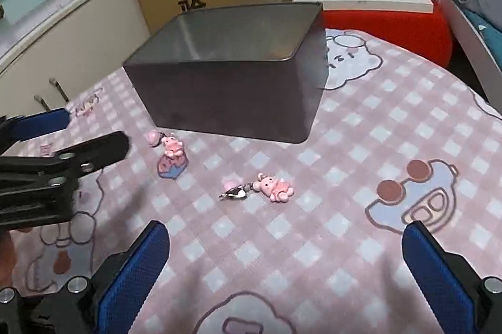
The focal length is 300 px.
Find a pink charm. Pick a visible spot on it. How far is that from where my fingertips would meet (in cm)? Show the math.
Where the fingertips would meet: at (287, 224), depth ≈ 12.9 cm
Pink charm: at (276, 189), depth ≈ 18.2 cm
Ahead = object depth - fingertip depth = 18.2 - 12.9 = 5.3 cm
Right of the fingertips ≈ -0.6 cm
Down from the fingertips ≈ -0.7 cm
Total distance = √(ahead² + right² + down²) = √(5.3² + (-0.6)² + (-0.7)²) = 5.4 cm
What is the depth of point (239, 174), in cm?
20.0
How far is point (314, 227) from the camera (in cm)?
16.4
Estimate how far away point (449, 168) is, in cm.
17.5
